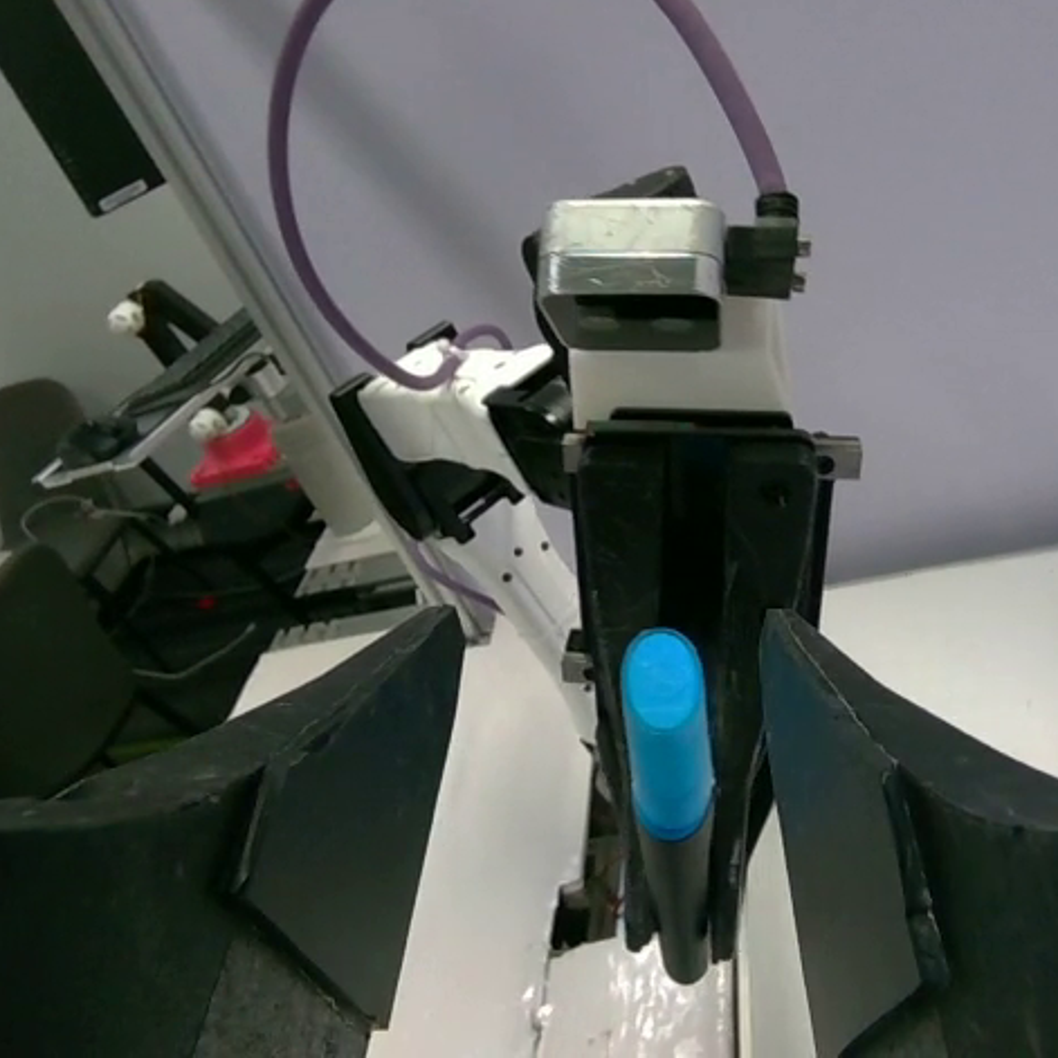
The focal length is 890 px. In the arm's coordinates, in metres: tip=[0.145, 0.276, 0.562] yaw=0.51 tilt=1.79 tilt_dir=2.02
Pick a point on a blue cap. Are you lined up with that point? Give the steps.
Blue cap: pixel (663, 688)
Where the gripper would land, going straight down: (649, 728)
Gap right in the picture ≈ 0.005 m
Gap up in the picture ≈ 0.004 m
Picture right, in the arm's axes = (cos(yaw), sin(yaw)) = (cos(0.51), sin(0.51)) = (0.873, 0.488)
Picture up, in the arm's axes = (-sin(yaw), cos(yaw)) = (-0.488, 0.873)
Move = gap right × picture right + gap up × picture up = 0.005 × (0.873, 0.488) + 0.004 × (-0.488, 0.873) = (0.002, 0.006) m
Target = tip + move = (0.145, 0.276) + (0.002, 0.006) = (0.147, 0.282) m
Length of the move = √(0.002² + 0.006²) = 0.006 m
Lined up (within 0.02 m)? 0.006 < 0.02, so yes
